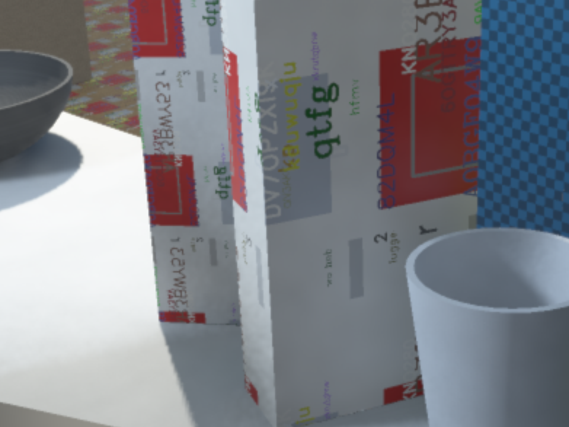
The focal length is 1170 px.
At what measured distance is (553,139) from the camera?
978 mm

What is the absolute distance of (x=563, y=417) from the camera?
0.426 m

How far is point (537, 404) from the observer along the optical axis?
416 millimetres

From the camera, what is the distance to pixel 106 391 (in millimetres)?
519

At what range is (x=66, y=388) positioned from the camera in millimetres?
523

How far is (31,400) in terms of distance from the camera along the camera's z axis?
515mm

